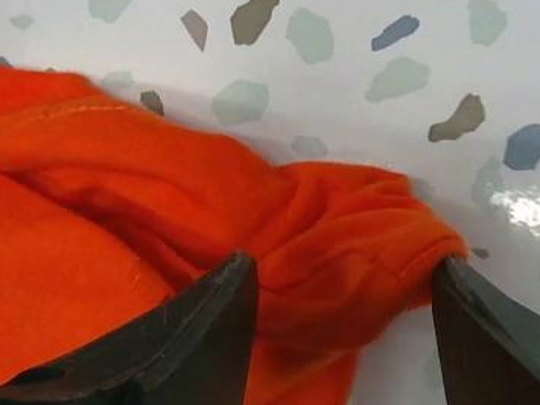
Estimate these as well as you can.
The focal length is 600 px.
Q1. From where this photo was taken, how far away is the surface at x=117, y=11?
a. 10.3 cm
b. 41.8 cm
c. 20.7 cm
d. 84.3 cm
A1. c.

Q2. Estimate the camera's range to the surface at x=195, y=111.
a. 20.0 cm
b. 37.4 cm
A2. a.

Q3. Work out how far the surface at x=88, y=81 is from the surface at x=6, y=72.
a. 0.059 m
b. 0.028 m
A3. b.

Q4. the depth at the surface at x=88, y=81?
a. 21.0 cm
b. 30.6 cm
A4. a.

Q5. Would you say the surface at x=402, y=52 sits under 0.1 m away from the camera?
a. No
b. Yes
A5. a.

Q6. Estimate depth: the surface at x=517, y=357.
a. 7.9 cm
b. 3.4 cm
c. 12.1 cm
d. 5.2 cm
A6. a.

